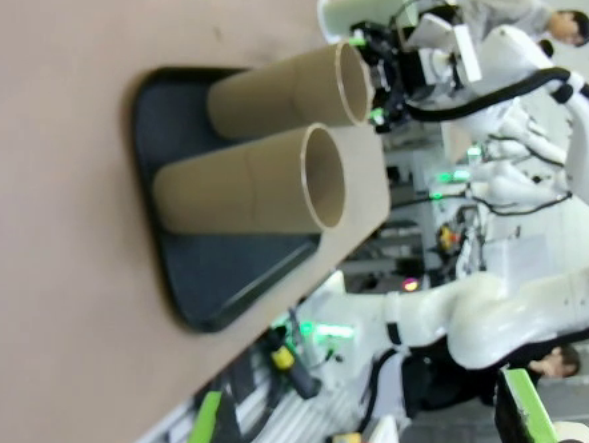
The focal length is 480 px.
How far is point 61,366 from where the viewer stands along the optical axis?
0.32 metres

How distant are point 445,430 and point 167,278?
4063 millimetres

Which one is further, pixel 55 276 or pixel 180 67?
pixel 180 67

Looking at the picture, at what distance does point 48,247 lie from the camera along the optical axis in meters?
0.33

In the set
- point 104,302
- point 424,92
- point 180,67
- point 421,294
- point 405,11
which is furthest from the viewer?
point 421,294

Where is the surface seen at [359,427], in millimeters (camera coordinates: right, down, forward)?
(156, 517, 1138)

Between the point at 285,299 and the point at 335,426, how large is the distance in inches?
23.22

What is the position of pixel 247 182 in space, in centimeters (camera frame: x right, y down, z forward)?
(-3.6, -3.0, 36.8)

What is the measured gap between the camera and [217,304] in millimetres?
503

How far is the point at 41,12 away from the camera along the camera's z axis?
32.1 cm

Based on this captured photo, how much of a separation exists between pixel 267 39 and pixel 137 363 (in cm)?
46.0

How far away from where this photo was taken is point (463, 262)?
235.8 centimetres

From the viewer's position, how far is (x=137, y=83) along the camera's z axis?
420 millimetres

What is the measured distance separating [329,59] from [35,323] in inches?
13.07

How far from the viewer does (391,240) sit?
2792mm

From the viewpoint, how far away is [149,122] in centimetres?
43.0

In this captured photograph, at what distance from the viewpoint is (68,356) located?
33.1cm

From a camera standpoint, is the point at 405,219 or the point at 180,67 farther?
the point at 405,219

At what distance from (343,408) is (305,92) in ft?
2.94

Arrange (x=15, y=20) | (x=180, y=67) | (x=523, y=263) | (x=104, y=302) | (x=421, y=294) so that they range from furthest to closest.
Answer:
1. (x=523, y=263)
2. (x=421, y=294)
3. (x=180, y=67)
4. (x=104, y=302)
5. (x=15, y=20)

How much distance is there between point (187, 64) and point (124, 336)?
280 mm

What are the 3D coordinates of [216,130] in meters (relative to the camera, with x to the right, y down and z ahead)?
(-0.086, -0.099, 0.522)

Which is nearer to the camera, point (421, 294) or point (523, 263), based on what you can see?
point (421, 294)
